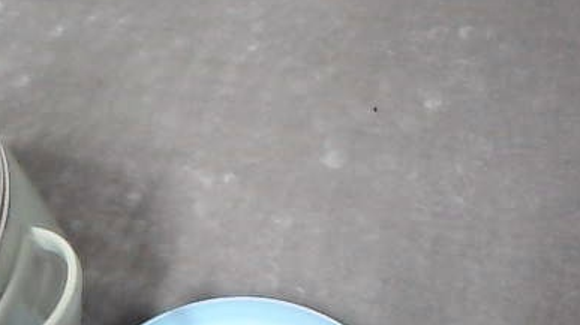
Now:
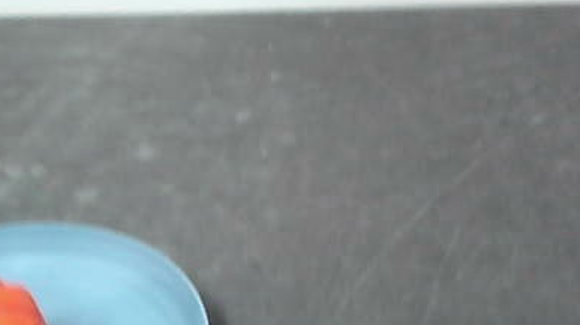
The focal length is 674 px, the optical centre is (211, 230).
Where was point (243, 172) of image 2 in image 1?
[439, 201]
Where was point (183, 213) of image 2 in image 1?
[382, 258]
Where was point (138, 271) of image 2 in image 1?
out of view
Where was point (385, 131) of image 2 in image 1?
out of view
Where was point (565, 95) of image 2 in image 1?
out of view
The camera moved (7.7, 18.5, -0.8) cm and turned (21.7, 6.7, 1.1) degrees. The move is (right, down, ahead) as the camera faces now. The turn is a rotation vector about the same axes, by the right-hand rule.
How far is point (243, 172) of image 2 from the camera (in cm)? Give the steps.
Same point in image 1: (439, 201)
Lens distortion: small
With the camera's turn undone = (439, 201) rotated by (-21.7, -6.7, -1.1) degrees = (365, 458)
Shift in y = 458 - 172 = 286 px
Pixels from centre = 458 - 230 = 228 px
Depth = (focal length * move down - pixels from centre * move ahead) / shift = (674 * 18.5 - 228 * (-0.8)) / 286 = (12469 - (-182.4)) / 286 = 12651.4 / 286 = 44.2 cm
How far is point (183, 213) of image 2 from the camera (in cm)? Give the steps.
Same point in image 1: (382, 258)
Lens distortion: small
With the camera's turn undone = (382, 258) rotated by (-21.7, -6.7, -1.1) degrees = (314, 524)
Shift in y = 524 - 213 = 311 px
Pixels from centre = 524 - 230 = 294 px
Depth = (focal length * move down - pixels from centre * move ahead) / shift = (674 * 18.5 - 294 * (-0.8)) / 311 = (12469 - (-235.2)) / 311 = 12704.2 / 311 = 40.8 cm
